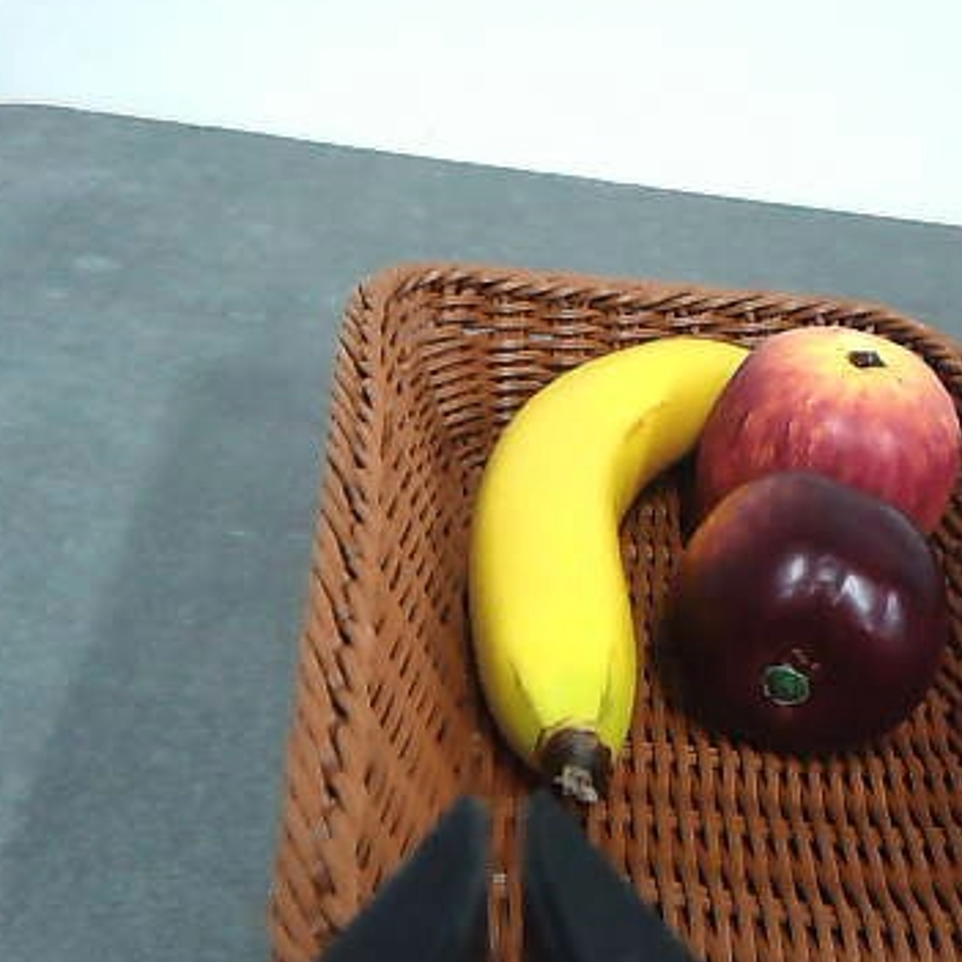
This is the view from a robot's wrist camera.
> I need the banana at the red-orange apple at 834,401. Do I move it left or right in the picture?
Right.
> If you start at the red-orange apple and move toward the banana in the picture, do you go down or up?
Down.
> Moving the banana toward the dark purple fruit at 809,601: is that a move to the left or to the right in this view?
Right.
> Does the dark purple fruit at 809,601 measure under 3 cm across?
Nope.
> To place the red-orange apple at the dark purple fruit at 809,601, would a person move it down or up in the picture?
Down.
